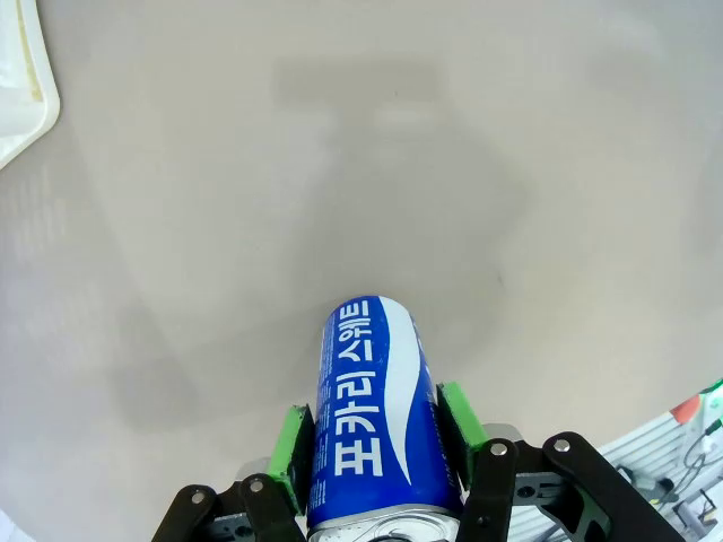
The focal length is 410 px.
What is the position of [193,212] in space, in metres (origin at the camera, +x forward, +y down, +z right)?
(0.182, -0.032, -0.076)

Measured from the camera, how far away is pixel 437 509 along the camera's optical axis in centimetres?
9.1

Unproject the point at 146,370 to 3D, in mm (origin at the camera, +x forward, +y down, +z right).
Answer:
(208, 52, -118)

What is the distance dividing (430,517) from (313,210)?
0.14 m

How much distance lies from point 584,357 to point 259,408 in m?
0.21

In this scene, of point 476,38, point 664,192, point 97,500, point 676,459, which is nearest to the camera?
point 476,38

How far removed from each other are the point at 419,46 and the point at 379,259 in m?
0.10

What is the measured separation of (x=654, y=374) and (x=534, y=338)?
0.15 meters

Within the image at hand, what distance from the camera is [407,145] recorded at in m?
0.18

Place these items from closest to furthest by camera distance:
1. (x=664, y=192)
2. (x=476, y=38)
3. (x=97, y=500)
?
(x=476, y=38) < (x=664, y=192) < (x=97, y=500)

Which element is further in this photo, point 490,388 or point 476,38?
point 490,388

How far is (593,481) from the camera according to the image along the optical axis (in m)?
0.08

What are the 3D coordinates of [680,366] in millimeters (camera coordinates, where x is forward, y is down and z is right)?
(274, 76, 287)

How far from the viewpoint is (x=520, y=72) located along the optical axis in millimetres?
176

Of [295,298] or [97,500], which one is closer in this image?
[295,298]

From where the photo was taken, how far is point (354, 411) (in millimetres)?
124

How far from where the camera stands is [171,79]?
0.16 meters

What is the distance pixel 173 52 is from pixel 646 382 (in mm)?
392

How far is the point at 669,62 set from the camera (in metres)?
0.18

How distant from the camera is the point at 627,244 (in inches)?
8.63

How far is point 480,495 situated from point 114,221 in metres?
0.19

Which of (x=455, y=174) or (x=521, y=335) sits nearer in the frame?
(x=455, y=174)

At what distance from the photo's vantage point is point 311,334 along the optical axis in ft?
0.70
